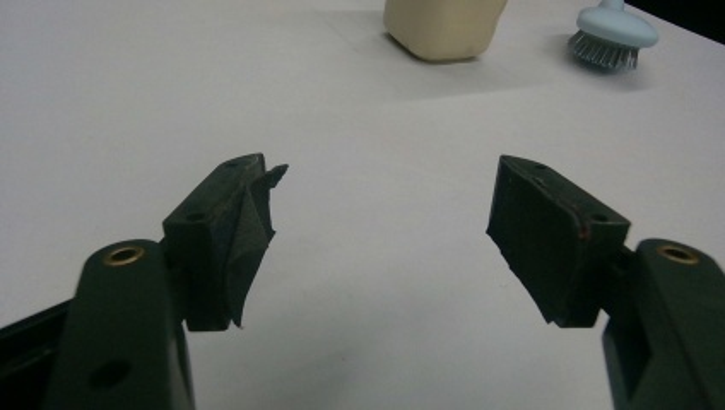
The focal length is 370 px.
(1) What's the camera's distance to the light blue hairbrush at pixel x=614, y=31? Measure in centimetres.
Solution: 32.5 cm
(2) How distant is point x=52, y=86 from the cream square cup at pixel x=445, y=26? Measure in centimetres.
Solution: 26.5 cm
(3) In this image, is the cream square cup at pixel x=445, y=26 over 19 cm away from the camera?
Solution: yes
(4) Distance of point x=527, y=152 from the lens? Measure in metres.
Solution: 0.239 m
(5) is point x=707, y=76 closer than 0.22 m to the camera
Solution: no
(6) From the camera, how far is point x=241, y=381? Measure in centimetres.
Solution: 11.7 cm
